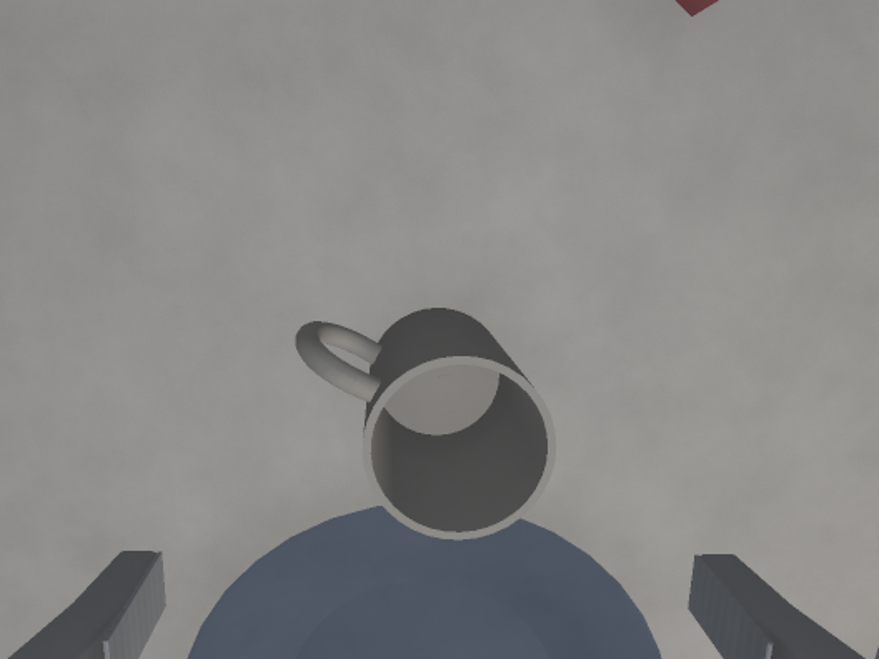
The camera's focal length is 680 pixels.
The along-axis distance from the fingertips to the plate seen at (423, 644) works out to 0.207 metres.
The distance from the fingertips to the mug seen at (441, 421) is 0.216 metres.
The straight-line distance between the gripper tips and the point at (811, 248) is 0.300 metres.
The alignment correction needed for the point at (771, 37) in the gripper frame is 0.171 metres right and 0.142 metres up.
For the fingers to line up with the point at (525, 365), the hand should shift 0.062 metres right.
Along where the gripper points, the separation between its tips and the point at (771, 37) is 0.221 metres.
